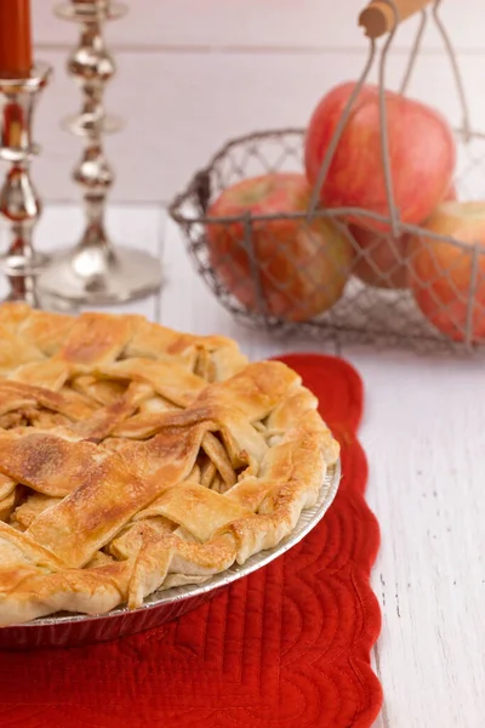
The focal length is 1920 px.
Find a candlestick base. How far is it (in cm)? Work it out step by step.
Pixel: (101, 276)
Edges: (39, 279), (160, 273)
Size in pixels = √((160 − 39)² + (279 − 273)²) = 121 px
Actual size ≈ 7.4 cm
Distance = focal length × actual size ÷ size in pixels = 1920 × 7.4 ÷ 121 = 117.4 cm
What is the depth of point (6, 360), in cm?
94.2
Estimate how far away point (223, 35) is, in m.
1.27
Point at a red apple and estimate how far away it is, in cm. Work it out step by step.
Pixel: (278, 249)
Edges: (226, 189), (329, 307)
Size in pixels = √((329 − 226)² + (307 − 189)²) = 157 px
Actual size ≈ 8.7 cm
Distance = focal length × actual size ÷ size in pixels = 1920 × 8.7 ÷ 157 = 106.4 cm
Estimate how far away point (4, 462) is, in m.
0.85
